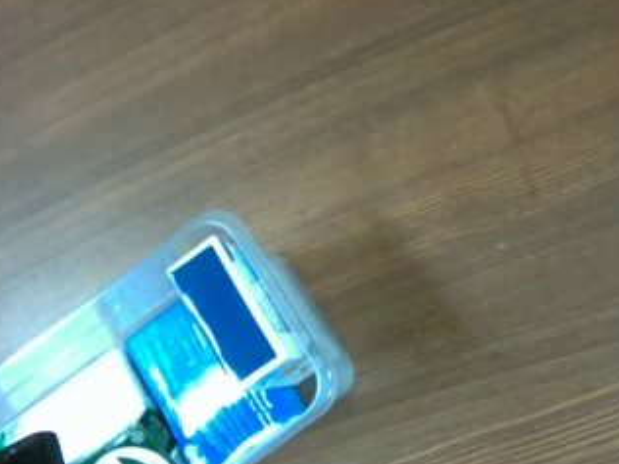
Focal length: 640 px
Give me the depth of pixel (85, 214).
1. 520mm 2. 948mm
1. 520mm

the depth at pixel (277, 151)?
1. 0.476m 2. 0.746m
1. 0.476m

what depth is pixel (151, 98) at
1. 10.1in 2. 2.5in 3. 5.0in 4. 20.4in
4. 20.4in

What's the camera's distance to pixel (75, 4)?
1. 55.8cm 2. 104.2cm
1. 55.8cm

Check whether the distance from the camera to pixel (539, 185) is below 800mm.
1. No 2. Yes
2. Yes

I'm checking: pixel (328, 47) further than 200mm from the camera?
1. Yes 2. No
1. Yes

